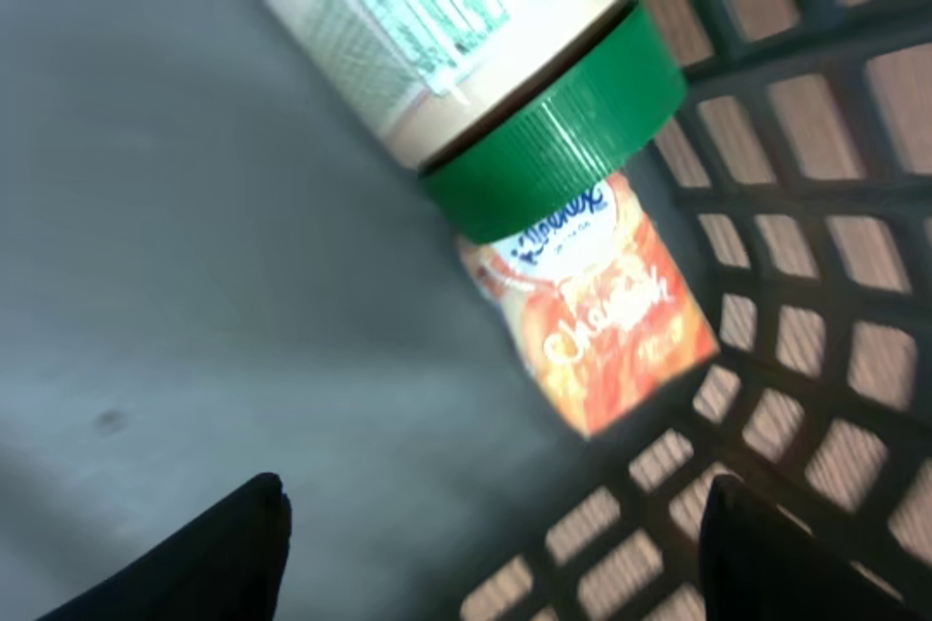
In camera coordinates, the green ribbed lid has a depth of 11 cm.
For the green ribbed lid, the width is 2 cm.
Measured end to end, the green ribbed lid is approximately 6 cm.
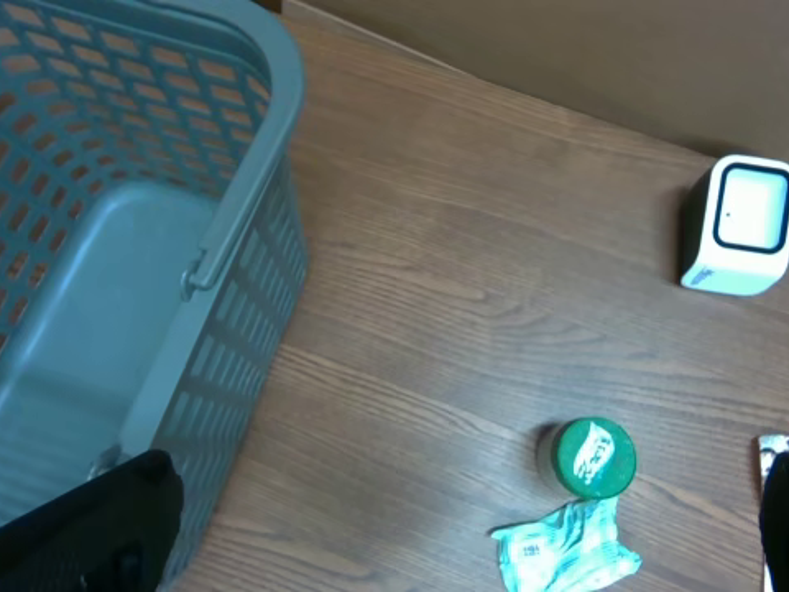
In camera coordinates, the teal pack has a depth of 47 cm.
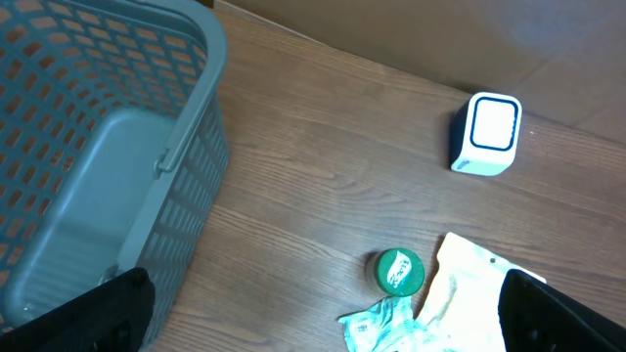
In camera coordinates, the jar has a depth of 43 cm.
